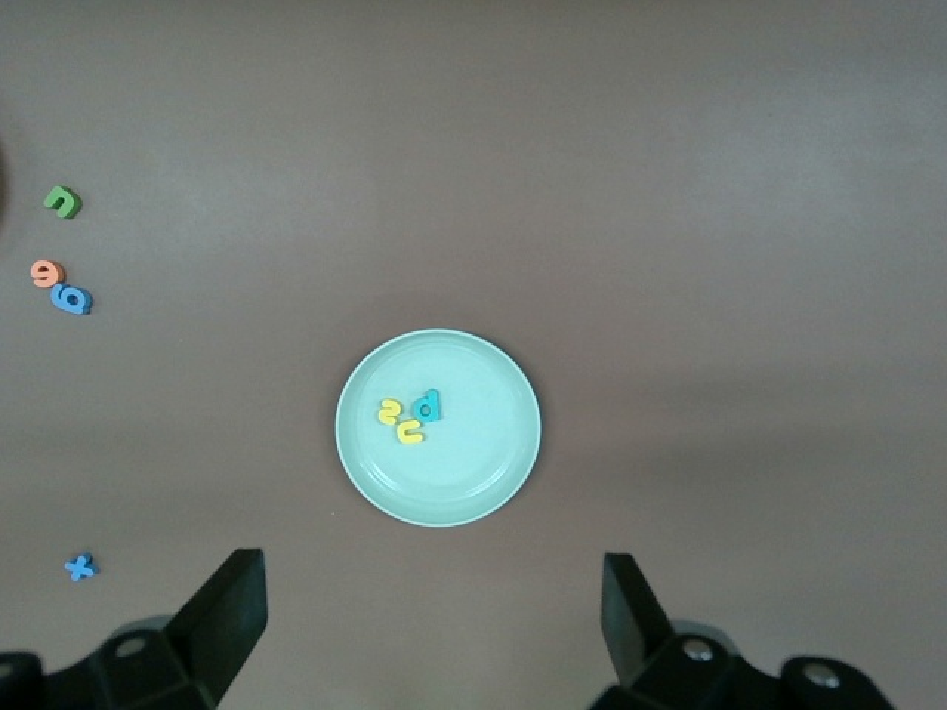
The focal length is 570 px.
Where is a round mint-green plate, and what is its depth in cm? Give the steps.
Location: (475, 457)
Endpoints: (336, 428), (540, 428)
Size in pixels = 540 - 336 = 204 px
Physical size ≈ 19.9 cm
Depth = focal length × physical size / size in pixels = 570 × 19.9 / 204 = 55.6 cm
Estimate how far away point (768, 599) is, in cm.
61.6
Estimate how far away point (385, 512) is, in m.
0.60
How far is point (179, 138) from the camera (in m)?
0.53
